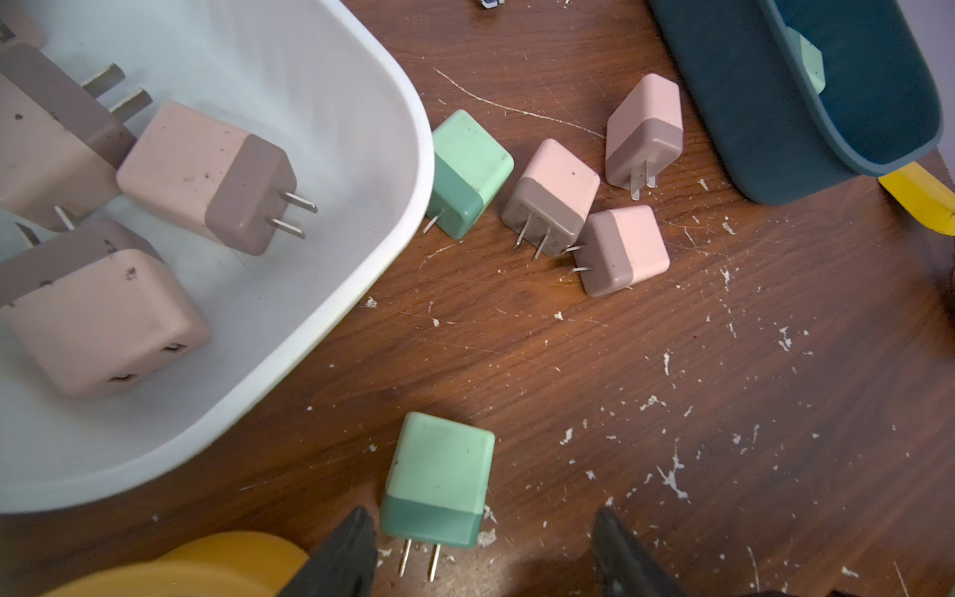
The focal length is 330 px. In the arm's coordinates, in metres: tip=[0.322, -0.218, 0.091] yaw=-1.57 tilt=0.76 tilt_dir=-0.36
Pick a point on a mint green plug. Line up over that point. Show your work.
Mint green plug: pixel (439, 480)
Where the gripper would land: (443, 483)
Offset right in the picture ≈ -0.002 m
Offset up in the picture ≈ 0.001 m
Picture right, in the arm's axes = (cos(yaw), sin(yaw)) = (cos(-1.57), sin(-1.57)) = (0.001, -1.000)
Picture up, in the arm's axes = (-sin(yaw), cos(yaw)) = (1.000, 0.001)
Move = offset right × picture right + offset up × picture up = -0.002 × (0.001, -1.000) + 0.001 × (1.000, 0.001) = (0.001, 0.002) m
New position = tip + move = (0.322, -0.218) + (0.001, 0.002) = (0.323, -0.216) m
Distance to move = √(0.001² + 0.002²) = 0.002 m
Lined up already (within 0.02 m)? 0.002 < 0.02, so yes
